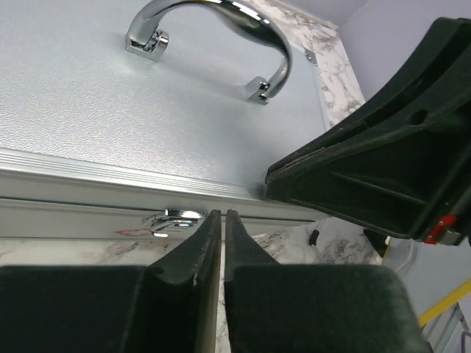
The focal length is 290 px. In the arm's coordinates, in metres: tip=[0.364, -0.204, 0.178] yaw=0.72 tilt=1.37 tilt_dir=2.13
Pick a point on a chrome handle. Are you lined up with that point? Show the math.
Chrome handle: pixel (146, 40)
Spot straight below the gripper: (124, 260)
Offset right in the picture ≈ -0.057 m, ignoring height (the point only appears right of the landing spot because of the viewpoint)
Offset up in the picture ≈ 0.079 m
Picture right, in the arm's axes = (cos(yaw), sin(yaw)) = (cos(0.72), sin(0.72)) = (0.752, 0.659)
Picture up, in the arm's axes = (-sin(yaw), cos(yaw)) = (-0.659, 0.752)
Move = offset right × picture right + offset up × picture up = -0.057 × (0.752, 0.659) + 0.079 × (-0.659, 0.752) = (-0.095, 0.022) m
Target = tip + move = (0.364, -0.204) + (-0.095, 0.022) = (0.269, -0.182) m
Distance to move = √((-0.095)² + 0.022²) = 0.098 m
Lined up (within 0.02 m)? 0.098 ≥ 0.02, so no
